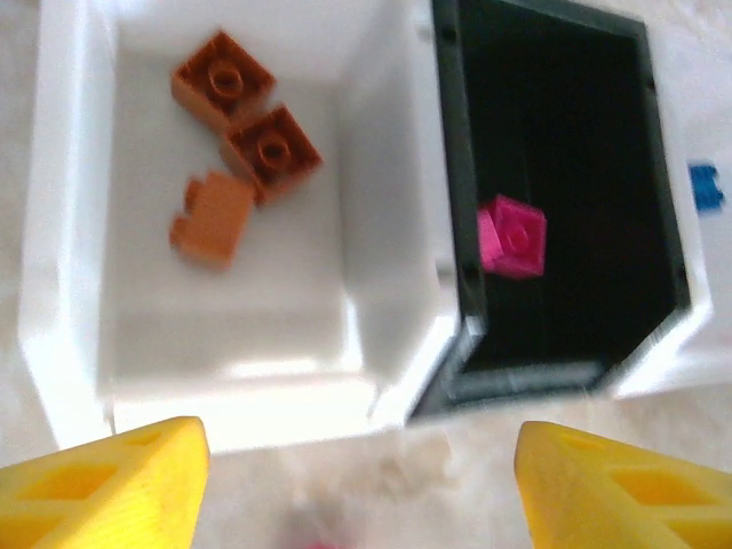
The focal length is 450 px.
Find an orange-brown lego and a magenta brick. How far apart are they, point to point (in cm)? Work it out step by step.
Orange-brown lego: at (222, 85), depth ≈ 19.1 cm
Magenta brick: at (511, 245), depth ≈ 23.1 cm
Offset in the image plane ≈ 15.2 cm
Depth offset = 23.1 − 19.1 = 4.0 cm
Straight-line distance = √(offset in the image plane² + depth offset²) = √(15.2² + 4.0²) = 15.7 cm
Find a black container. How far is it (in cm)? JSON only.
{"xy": [547, 86], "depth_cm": 24.2}
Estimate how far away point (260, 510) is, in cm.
19.1
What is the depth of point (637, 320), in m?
0.21
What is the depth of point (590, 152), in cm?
23.2
